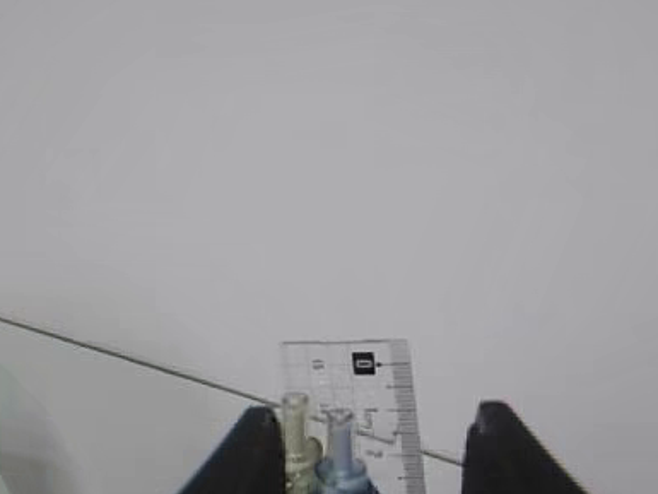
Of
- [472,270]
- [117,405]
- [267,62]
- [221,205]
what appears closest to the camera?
[117,405]

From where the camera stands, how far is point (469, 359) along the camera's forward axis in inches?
13.48

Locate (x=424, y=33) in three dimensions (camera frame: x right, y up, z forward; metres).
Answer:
(0.062, 0.139, 0.545)

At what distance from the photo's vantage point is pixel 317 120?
47.7cm

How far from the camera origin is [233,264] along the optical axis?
394 millimetres

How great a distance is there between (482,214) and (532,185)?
0.116 ft

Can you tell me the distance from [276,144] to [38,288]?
5.75 inches

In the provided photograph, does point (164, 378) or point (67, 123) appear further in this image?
point (67, 123)

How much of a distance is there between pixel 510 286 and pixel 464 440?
0.085m

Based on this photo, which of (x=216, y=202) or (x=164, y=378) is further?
(x=216, y=202)

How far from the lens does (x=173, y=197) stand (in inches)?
17.03

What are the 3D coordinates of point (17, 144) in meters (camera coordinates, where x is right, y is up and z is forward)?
(-0.170, 0.056, 0.474)

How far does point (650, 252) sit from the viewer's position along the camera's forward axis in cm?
38.3

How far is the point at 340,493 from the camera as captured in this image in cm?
17.1

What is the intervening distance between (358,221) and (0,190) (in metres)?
0.186

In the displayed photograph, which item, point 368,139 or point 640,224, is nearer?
point 640,224

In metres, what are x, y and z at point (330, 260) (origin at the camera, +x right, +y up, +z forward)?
(0.001, -0.006, 0.391)

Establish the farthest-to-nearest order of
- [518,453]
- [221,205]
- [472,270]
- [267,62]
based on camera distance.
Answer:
[267,62], [221,205], [472,270], [518,453]

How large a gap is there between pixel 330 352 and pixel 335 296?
197 mm

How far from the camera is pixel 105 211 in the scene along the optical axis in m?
0.427

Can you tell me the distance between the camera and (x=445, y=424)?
32.0 cm

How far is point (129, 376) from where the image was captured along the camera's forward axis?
349 mm

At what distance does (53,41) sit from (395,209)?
27.9 centimetres
